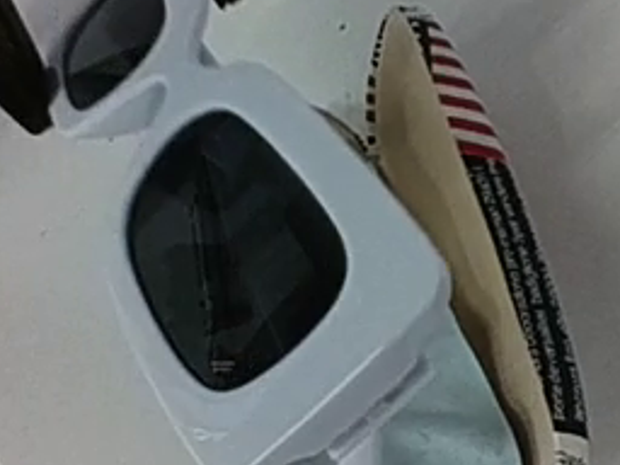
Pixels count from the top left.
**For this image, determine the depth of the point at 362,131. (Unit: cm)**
29.2 cm.

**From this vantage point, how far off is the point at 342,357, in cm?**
10.5 cm.

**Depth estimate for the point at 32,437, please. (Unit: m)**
0.318 m.

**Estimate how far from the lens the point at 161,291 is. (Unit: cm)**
12.7 cm.

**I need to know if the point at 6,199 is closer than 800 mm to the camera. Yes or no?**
Yes.

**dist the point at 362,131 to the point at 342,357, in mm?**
195 mm.

